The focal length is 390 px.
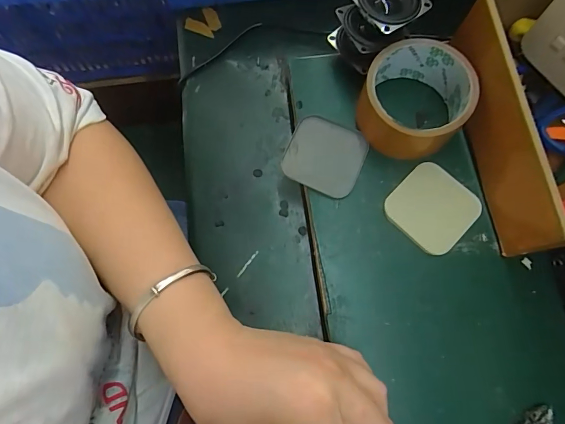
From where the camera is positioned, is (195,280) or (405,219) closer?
(195,280)

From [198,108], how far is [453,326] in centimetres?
29.9

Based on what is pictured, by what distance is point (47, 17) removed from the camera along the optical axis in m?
0.80

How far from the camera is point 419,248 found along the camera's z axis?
1.033 feet

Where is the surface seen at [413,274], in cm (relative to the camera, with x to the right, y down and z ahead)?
(10.5, 5.0, 31.0)

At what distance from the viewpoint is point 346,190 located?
326 mm

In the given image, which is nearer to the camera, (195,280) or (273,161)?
(195,280)

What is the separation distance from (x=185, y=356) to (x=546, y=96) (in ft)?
1.11

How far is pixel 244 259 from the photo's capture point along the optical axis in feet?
1.11

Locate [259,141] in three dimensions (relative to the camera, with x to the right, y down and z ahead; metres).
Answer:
(-0.022, -0.067, 0.369)

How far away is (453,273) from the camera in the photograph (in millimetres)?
310

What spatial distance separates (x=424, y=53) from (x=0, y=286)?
1.098ft

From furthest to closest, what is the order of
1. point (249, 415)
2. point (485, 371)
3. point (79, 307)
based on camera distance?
1. point (485, 371)
2. point (79, 307)
3. point (249, 415)

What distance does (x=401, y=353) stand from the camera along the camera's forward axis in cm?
29.5

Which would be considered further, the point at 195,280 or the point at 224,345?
the point at 195,280

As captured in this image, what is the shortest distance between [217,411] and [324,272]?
13.8 cm

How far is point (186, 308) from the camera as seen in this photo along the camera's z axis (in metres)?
0.24

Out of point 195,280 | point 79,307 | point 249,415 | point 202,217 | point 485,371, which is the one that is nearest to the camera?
point 249,415

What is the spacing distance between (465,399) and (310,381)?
0.511ft

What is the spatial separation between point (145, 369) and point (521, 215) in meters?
0.35

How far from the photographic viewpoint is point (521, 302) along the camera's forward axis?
0.30 m

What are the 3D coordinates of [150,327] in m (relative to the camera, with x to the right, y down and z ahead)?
(-0.081, 0.071, 0.235)

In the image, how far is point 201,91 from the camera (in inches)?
15.14
